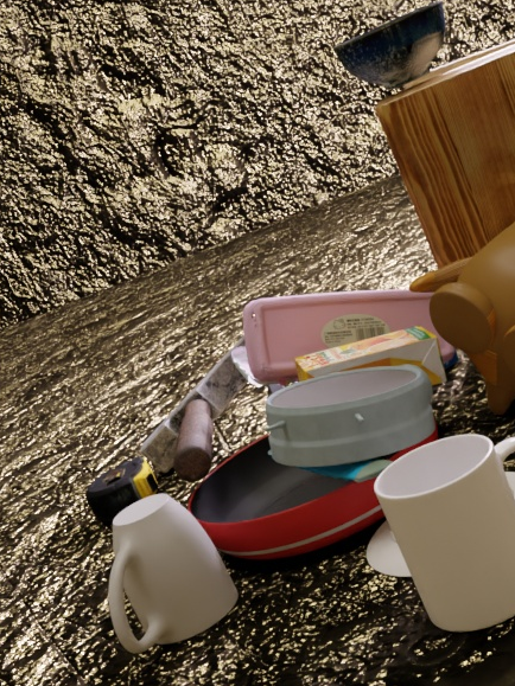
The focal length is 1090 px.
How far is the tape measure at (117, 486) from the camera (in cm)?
108.4
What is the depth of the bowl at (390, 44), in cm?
106.3
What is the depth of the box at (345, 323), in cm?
102.2
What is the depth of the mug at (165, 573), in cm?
76.5
